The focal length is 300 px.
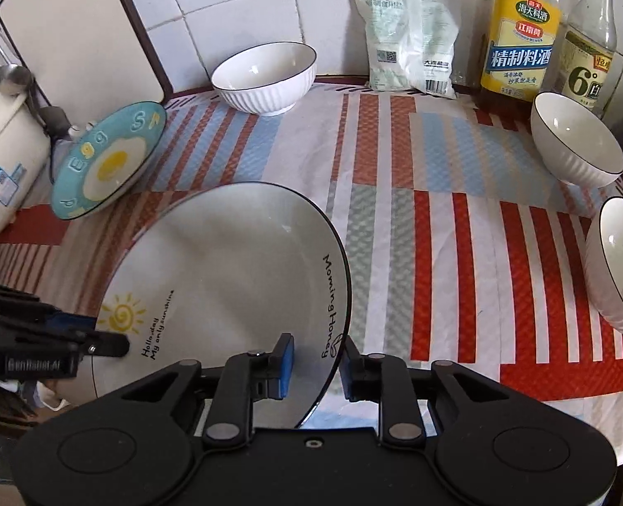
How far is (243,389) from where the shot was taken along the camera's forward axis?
7.2cm

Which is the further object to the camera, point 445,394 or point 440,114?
point 440,114

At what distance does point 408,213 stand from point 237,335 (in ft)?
0.52

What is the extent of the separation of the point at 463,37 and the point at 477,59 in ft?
0.11

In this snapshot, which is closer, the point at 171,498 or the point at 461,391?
the point at 171,498

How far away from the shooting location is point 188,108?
370mm

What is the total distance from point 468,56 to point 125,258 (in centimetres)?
42.1

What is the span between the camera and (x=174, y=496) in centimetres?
3.5

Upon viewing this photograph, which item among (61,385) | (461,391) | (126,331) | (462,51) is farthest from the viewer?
(462,51)

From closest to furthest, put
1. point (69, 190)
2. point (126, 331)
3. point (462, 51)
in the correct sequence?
1. point (126, 331)
2. point (462, 51)
3. point (69, 190)

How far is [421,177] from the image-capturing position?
0.25 metres

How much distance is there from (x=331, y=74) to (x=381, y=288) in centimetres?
30.4

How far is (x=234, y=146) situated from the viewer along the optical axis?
0.31 m

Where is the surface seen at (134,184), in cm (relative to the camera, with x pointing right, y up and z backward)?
(-20.7, 8.3, -31.3)

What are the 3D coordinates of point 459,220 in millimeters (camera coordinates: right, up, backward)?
(120, 28, -229)

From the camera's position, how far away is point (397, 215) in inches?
9.40

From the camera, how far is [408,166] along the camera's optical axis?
26.2cm

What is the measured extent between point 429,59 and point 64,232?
1.590 ft

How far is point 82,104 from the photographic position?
1.197ft

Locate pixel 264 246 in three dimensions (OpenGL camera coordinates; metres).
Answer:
(-0.030, 0.004, -0.196)

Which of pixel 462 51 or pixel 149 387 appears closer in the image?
pixel 149 387

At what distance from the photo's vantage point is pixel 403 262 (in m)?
0.22

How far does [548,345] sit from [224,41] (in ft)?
1.58
